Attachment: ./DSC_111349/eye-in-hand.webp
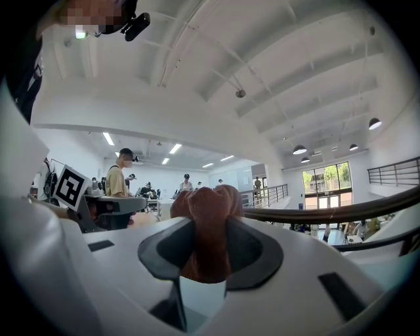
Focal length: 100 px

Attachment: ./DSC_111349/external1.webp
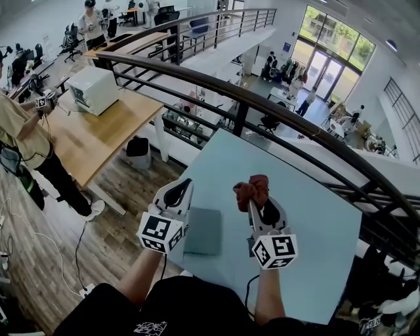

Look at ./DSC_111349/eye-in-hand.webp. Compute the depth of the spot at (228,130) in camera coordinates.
9.9 ft

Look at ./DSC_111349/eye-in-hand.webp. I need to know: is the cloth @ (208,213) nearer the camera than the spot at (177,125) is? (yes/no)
yes

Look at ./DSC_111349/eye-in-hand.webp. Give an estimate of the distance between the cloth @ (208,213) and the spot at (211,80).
9.9 ft

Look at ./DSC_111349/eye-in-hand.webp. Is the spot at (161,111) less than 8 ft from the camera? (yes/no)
yes

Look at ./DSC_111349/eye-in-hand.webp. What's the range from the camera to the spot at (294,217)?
1.4 ft

